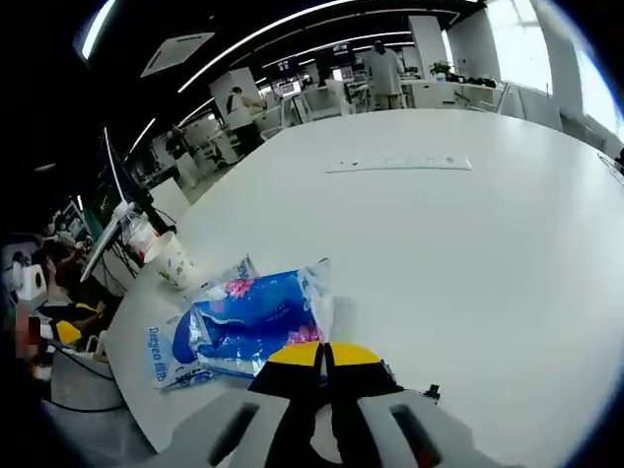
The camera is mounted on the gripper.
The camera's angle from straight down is 51°.
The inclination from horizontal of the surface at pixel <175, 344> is 6°.
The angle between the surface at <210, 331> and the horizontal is 35°.
